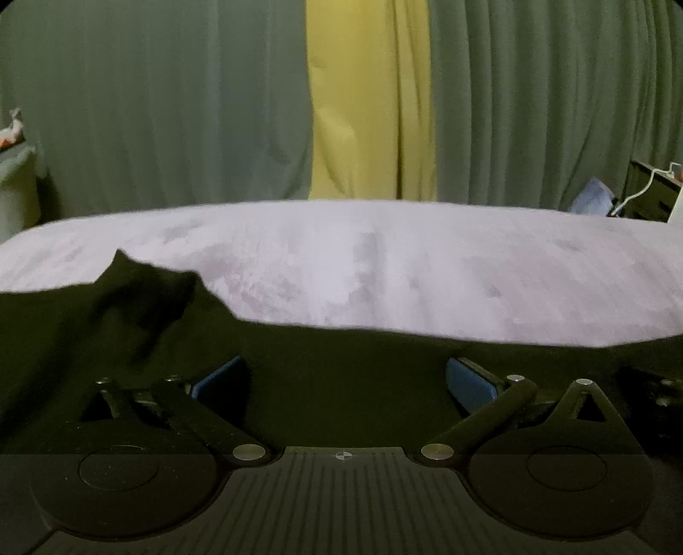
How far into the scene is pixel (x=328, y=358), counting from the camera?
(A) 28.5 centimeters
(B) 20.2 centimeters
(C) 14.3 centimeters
(C) 14.3 centimeters

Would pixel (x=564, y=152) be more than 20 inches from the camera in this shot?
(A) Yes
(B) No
(A) Yes

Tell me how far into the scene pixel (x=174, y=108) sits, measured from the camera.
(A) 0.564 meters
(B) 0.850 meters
(B) 0.850 meters

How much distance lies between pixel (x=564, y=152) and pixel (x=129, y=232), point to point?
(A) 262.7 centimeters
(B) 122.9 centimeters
(B) 122.9 centimeters

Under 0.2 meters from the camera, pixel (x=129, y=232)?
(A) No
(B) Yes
(A) No

